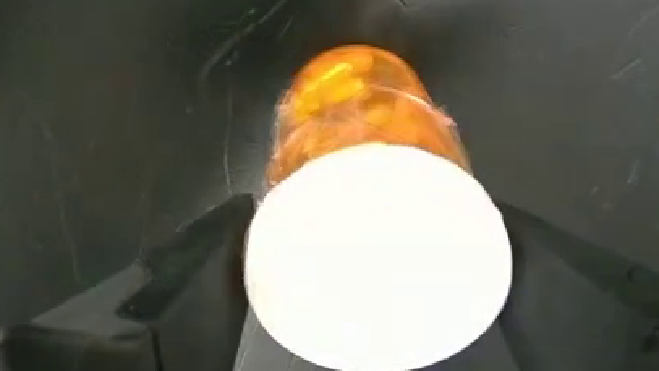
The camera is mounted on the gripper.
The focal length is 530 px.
Operator: What's the camera depth reading for the bottle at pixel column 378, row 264 in cm? Answer in JSON.
Robot: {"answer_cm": 8.2}
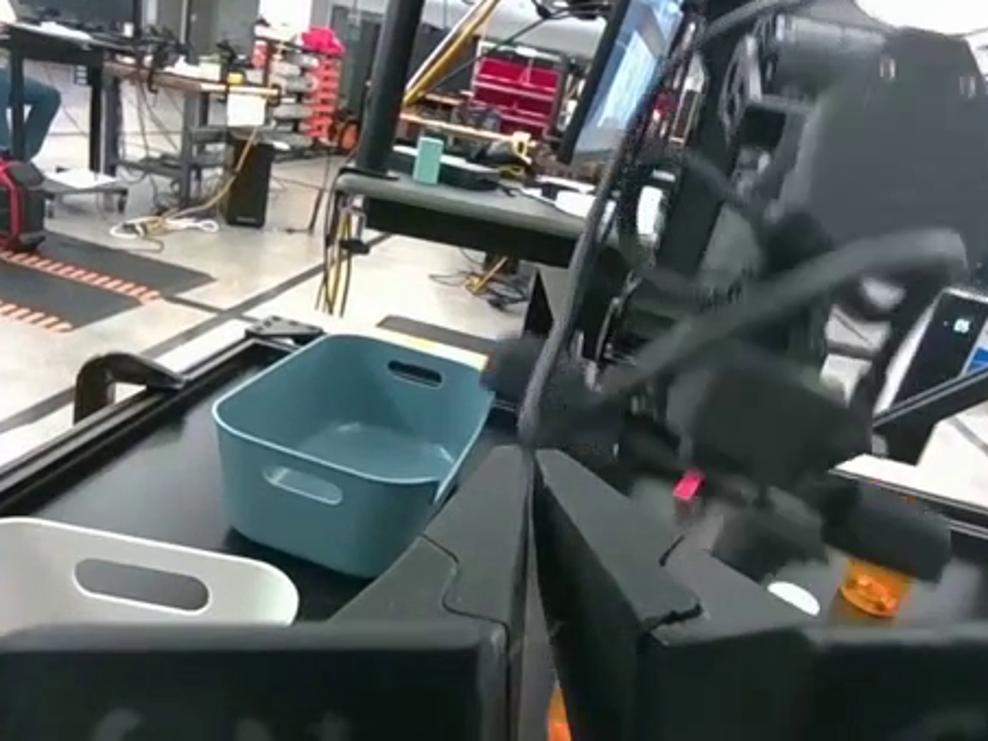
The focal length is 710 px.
Operator: What's the camera depth reading for the white bin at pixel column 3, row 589 in cm? Answer in JSON.
Robot: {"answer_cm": 28.8}
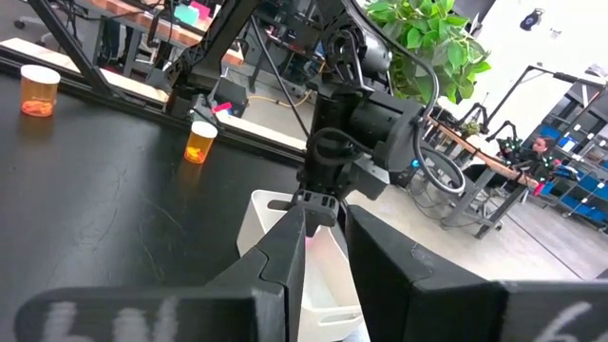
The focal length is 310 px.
Operator: What's the camera depth reading for the white bin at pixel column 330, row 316 in cm? Answer in JSON.
Robot: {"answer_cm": 32.1}
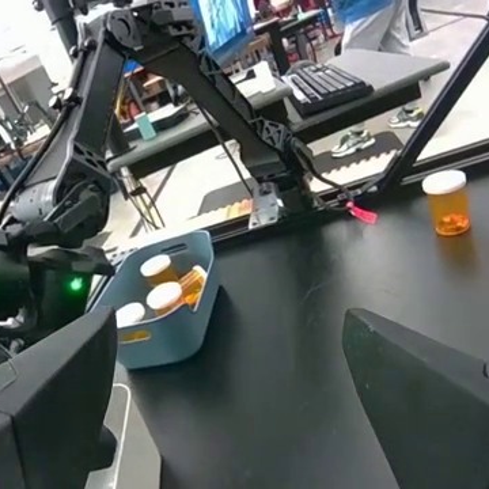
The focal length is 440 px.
Operator: What's the camera depth reading for the blue-grey bin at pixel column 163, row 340 in cm? Answer in JSON.
Robot: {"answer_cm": 51.0}
